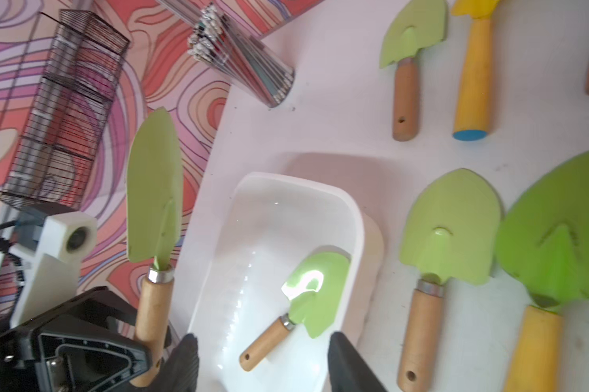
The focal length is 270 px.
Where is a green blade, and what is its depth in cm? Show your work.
Position in the image: (154, 166)
Edge pixels: (126, 188), (182, 188)
Apparent size = 182 - 126 = 56 px
Actual size: about 4.1 cm
Depth = focal length * actual size / apparent size = 270 * 4.1 / 56 = 19.8 cm
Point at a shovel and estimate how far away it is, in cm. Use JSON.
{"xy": [454, 215], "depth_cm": 23.6}
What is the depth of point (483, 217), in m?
0.222
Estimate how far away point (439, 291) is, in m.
0.225
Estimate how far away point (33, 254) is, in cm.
20.6
